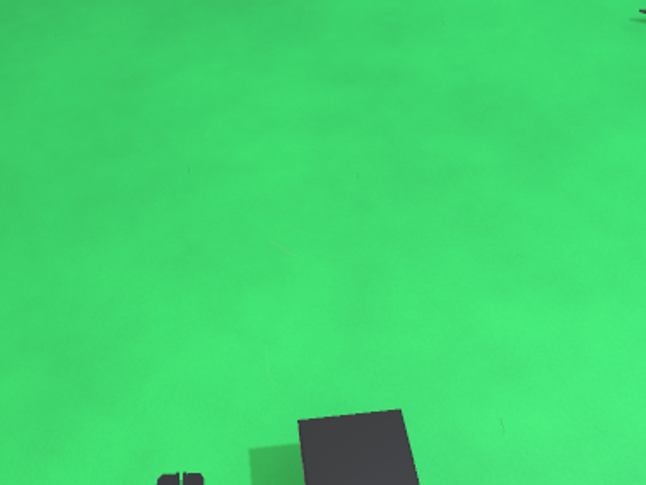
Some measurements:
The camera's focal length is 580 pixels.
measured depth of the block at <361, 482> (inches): 5.1
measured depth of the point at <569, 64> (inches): 10.4
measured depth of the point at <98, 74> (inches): 10.6
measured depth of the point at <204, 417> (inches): 6.5
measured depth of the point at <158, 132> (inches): 9.5
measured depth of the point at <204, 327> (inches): 7.2
